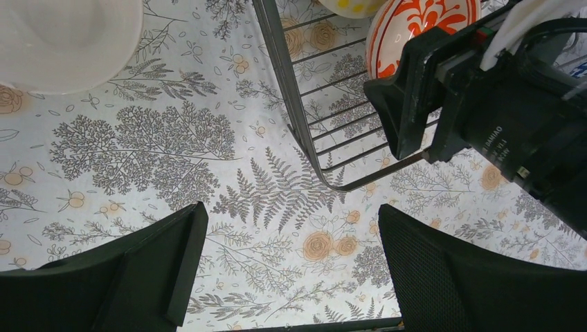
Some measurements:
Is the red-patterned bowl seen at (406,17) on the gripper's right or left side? Right
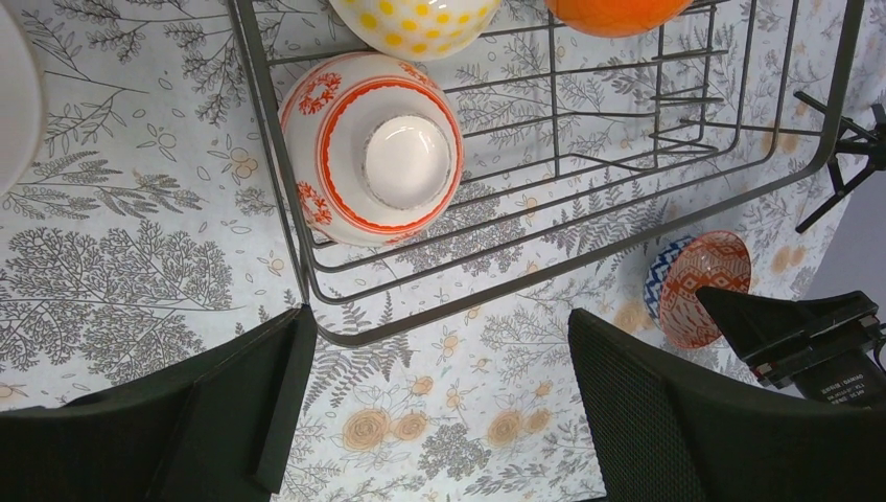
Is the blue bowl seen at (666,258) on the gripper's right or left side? Right
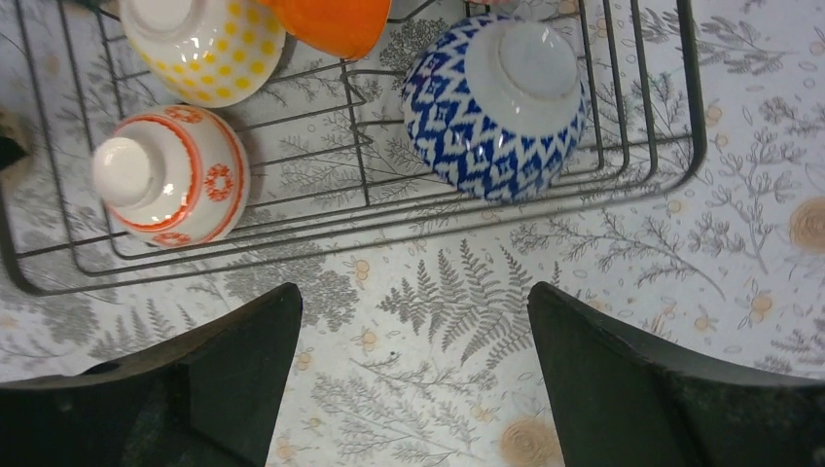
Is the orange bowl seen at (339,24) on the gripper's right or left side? Left
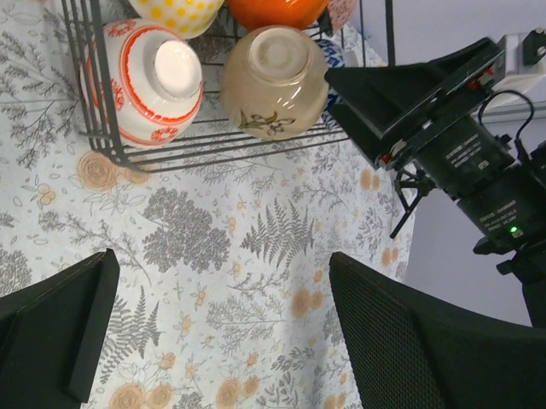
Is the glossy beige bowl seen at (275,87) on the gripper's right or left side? Right
